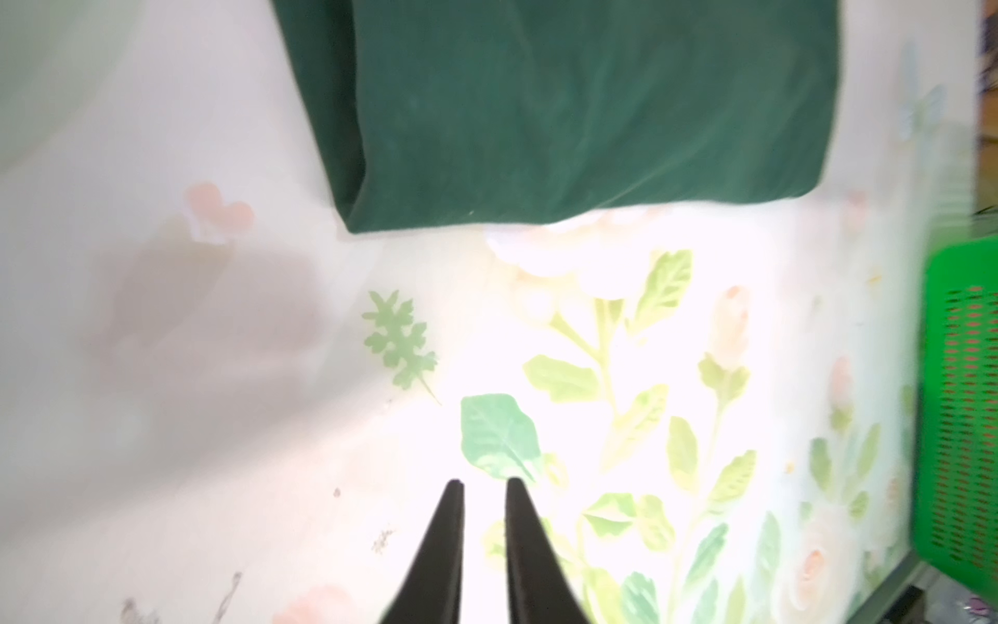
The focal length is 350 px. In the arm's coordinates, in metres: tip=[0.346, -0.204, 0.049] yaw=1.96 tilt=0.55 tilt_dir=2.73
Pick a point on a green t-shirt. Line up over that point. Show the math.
Green t-shirt: pixel (593, 107)
Where the gripper would land: (443, 431)
Gap right in the picture ≈ 0.054 m
Gap up in the picture ≈ 0.113 m
Picture right, in the arm's axes = (cos(yaw), sin(yaw)) = (cos(1.96), sin(1.96)) = (-0.379, 0.925)
Picture up, in the arm's axes = (-sin(yaw), cos(yaw)) = (-0.925, -0.379)
Move = gap right × picture right + gap up × picture up = 0.054 × (-0.379, 0.925) + 0.113 × (-0.925, -0.379) = (-0.125, 0.007) m
Target = tip + move = (0.346, -0.204) + (-0.125, 0.007) = (0.221, -0.197) m
Length of the move = √((-0.125)² + 0.007²) = 0.125 m
Lined up already (within 0.02 m)? 0.125 ≥ 0.02, so no
